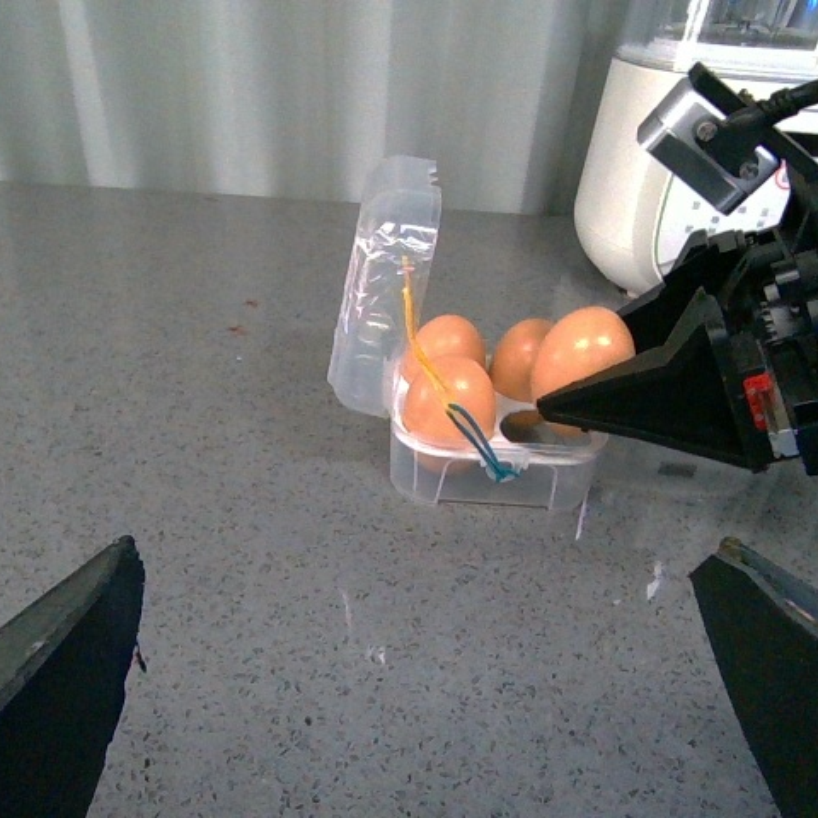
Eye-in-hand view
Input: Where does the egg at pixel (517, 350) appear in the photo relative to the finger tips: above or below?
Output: above
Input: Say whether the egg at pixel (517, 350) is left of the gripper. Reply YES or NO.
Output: NO
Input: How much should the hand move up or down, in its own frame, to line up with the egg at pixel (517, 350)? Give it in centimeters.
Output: 7.1 down
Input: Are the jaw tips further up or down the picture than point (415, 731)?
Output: up
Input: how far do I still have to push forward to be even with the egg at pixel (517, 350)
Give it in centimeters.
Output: 23.4
